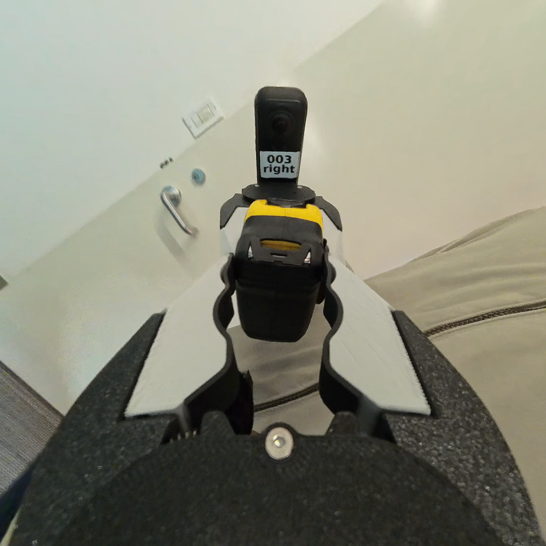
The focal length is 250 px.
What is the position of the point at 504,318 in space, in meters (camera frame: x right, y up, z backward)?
(0.398, -0.080, -0.418)

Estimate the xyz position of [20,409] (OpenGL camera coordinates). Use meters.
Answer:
(-0.876, -0.477, -0.903)

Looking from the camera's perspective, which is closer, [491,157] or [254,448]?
[254,448]

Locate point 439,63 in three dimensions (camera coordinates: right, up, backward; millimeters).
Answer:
(424, 528, -640)

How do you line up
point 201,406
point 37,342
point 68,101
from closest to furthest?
point 201,406 → point 68,101 → point 37,342

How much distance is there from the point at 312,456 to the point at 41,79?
4.032 feet

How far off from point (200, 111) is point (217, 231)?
40.1cm

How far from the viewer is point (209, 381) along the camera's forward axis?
6.8 centimetres

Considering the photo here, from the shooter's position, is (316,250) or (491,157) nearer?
(316,250)

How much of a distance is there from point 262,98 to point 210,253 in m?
0.625

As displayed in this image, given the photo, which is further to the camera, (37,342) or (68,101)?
(37,342)

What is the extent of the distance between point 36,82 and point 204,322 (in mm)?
1183

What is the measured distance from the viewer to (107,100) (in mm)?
831

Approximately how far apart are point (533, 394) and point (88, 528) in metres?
0.534

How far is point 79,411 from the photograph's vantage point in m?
0.061

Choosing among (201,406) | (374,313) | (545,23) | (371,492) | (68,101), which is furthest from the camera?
(68,101)

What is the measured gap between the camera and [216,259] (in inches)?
31.82

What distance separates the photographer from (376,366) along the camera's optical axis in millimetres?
70

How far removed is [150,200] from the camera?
761mm

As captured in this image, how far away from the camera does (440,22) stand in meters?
0.621

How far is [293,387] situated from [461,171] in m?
0.735

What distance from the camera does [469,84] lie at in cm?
64.5

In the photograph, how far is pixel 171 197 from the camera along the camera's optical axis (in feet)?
2.423
